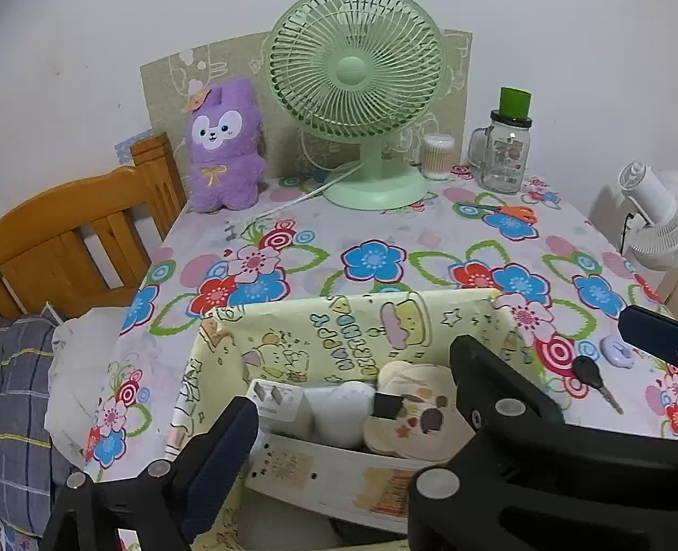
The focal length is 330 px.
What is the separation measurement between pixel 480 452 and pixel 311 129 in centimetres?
42.0

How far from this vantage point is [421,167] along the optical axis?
57.7cm

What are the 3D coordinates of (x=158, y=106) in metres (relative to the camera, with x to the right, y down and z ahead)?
(-0.340, -0.317, 0.488)

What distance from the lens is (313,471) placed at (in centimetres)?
17.4

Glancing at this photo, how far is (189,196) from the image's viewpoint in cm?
59.4

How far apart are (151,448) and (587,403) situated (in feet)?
1.272

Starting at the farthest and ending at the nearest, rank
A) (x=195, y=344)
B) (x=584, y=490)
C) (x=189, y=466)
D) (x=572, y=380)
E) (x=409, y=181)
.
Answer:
1. (x=409, y=181)
2. (x=572, y=380)
3. (x=195, y=344)
4. (x=189, y=466)
5. (x=584, y=490)

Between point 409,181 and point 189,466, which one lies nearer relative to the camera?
point 189,466

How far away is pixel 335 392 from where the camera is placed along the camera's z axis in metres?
0.232

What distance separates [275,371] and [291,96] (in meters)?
0.323

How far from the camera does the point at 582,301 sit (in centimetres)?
30.8

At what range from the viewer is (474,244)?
40.2 cm

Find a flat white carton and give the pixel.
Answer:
[332, 477]

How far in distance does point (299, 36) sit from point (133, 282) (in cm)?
64.0

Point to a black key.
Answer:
(592, 378)

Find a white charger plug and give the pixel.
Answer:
[278, 399]

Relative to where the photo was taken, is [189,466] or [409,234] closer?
[189,466]

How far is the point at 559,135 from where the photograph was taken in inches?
22.81

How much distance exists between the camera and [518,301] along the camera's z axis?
0.318 meters

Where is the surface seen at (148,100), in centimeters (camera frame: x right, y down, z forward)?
(-35.9, -33.0, 47.6)
